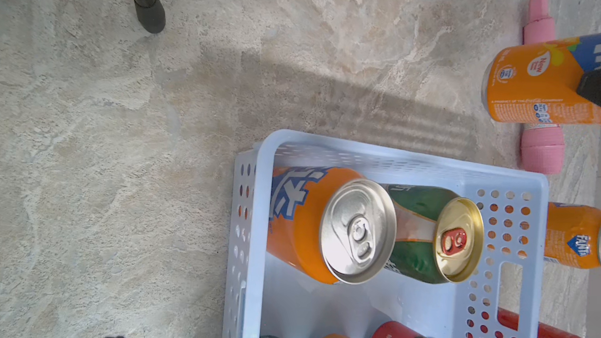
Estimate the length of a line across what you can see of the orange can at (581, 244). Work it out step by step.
Actual size ≈ 6.2 cm
Endpoints: (579, 267), (585, 206)
Size in the image = sqrt((585 - 579)^2 + (267 - 206)^2) = 61 px
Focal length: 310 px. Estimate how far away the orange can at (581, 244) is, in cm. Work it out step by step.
Distance from the camera = focal length * actual size / size in the image = 310 * 6.2 / 61 = 31.5 cm
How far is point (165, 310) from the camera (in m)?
0.232
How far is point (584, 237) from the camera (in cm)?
31.7
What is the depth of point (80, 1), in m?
0.202
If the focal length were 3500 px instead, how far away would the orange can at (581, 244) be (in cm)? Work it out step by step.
Distance from the camera = focal length * actual size / size in the image = 3500 * 6.2 / 61 = 355.7 cm
